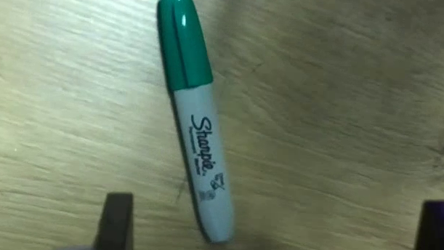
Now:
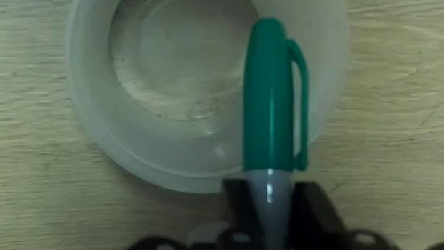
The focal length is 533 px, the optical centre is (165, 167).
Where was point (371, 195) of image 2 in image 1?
out of view
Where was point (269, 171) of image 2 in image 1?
moved
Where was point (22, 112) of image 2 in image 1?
out of view
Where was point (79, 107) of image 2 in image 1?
out of view
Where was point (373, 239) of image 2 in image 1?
on the gripper
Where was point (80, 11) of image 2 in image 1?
out of view
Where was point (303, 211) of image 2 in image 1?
on the gripper
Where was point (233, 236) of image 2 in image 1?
on the gripper
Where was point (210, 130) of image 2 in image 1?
out of view
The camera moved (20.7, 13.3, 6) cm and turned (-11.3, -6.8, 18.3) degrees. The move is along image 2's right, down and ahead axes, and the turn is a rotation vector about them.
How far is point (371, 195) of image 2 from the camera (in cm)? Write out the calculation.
Match in image 1: out of view, so can't triangulate
Depth by eye ≈ 32.7 cm
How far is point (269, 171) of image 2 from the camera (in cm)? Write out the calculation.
Match in image 1: it moved, so can't triangulate
Depth by eye ≈ 16.4 cm
